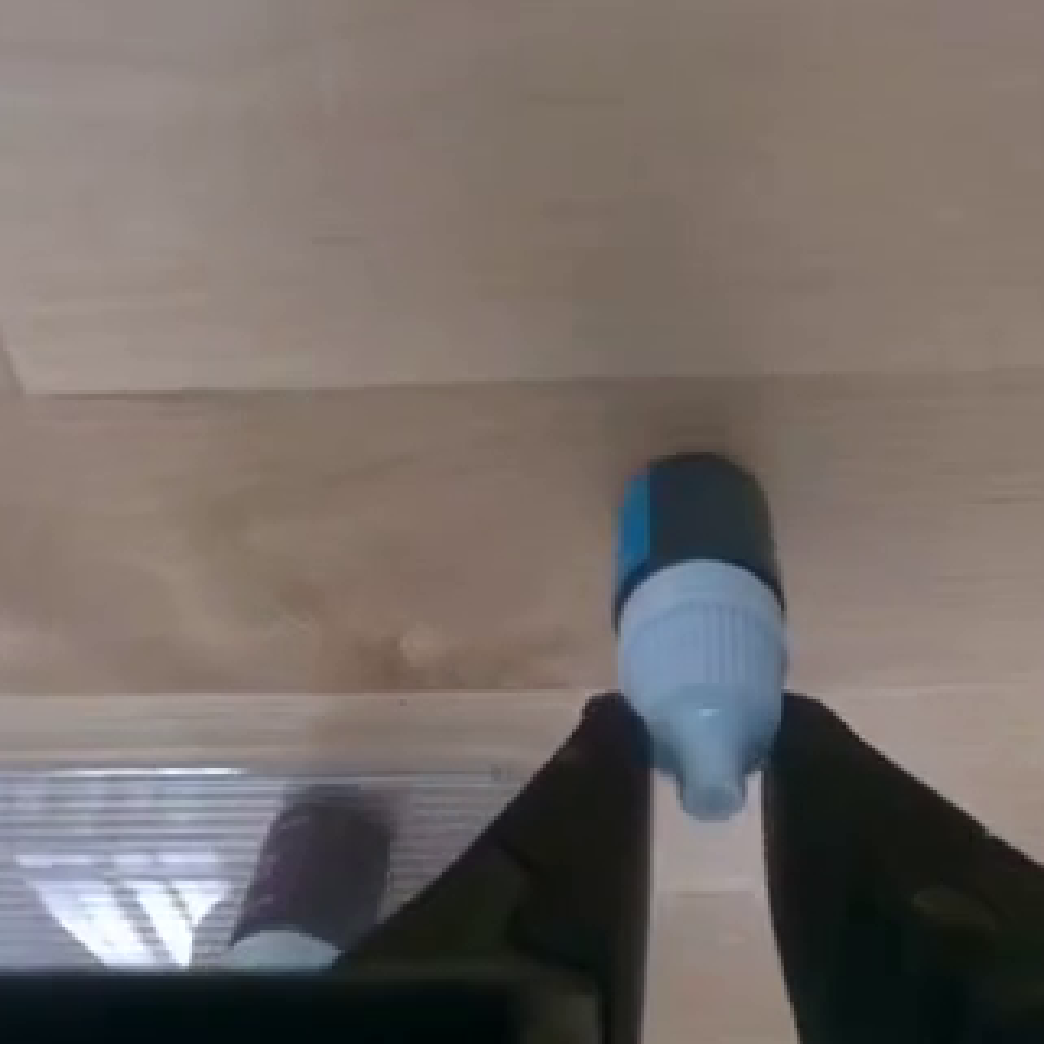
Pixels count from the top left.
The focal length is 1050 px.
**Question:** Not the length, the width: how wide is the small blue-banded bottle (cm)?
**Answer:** 1.6 centimetres

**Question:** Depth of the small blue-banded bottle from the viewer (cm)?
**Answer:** 10.5 centimetres

